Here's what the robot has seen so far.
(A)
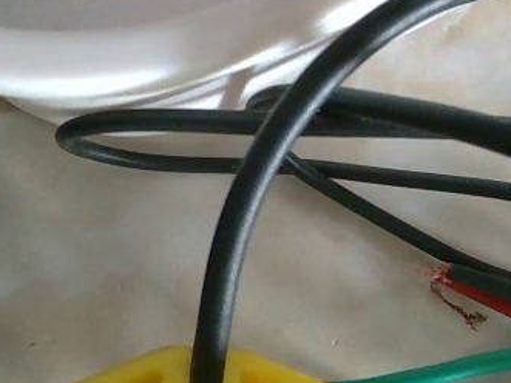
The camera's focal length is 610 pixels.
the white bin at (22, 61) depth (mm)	54
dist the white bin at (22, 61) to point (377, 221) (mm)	82
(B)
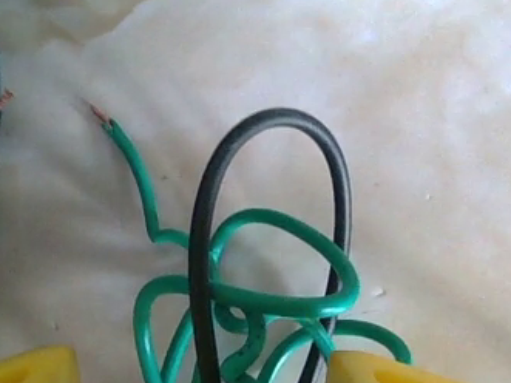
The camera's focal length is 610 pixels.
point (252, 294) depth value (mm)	105
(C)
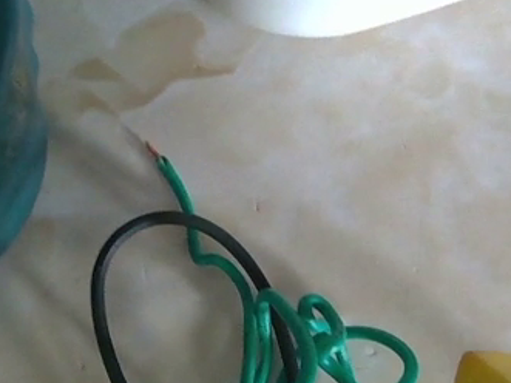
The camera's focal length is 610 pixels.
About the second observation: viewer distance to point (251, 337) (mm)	117
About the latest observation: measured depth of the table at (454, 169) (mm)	162
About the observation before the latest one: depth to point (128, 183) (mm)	135
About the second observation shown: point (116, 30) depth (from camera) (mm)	143
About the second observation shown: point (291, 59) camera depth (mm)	140
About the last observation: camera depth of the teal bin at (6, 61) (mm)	96
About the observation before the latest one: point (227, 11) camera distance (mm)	143
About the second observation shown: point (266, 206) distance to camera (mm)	132
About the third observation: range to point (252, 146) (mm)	162
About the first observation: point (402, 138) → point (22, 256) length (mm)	79
